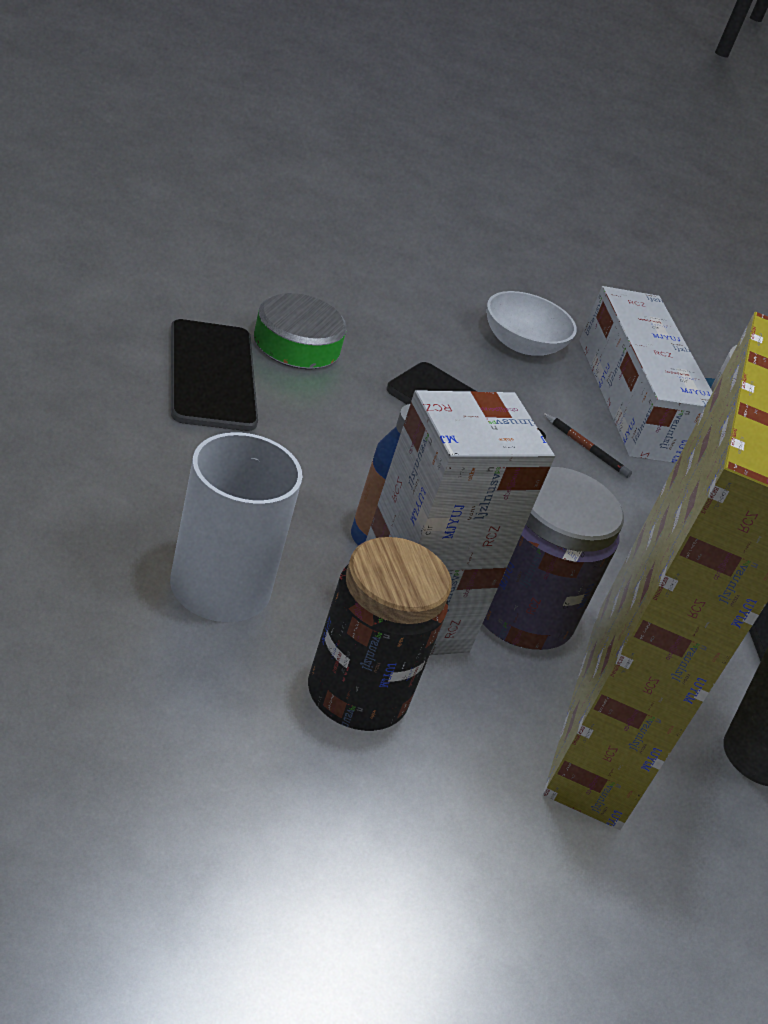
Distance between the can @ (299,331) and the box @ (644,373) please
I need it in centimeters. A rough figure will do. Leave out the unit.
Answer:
33
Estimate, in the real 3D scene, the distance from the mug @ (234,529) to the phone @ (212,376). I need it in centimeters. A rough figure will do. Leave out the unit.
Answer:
30
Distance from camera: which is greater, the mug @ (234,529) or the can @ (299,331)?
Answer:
can
